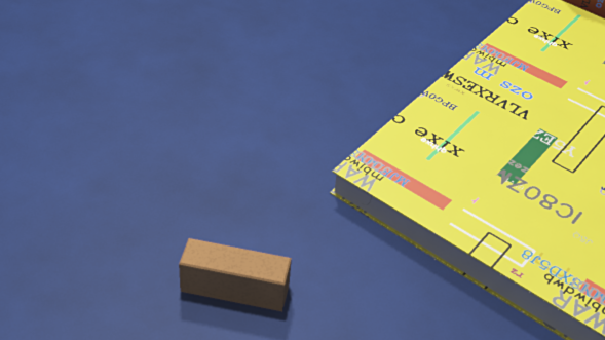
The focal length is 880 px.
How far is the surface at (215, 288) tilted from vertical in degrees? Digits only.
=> 0
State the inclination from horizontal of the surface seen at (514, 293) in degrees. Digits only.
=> 90
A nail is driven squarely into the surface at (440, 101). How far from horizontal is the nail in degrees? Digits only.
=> 90
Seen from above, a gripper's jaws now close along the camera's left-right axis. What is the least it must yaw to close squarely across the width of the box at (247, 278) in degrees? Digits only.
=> 83
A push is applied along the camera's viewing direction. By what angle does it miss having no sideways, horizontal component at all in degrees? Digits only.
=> 45
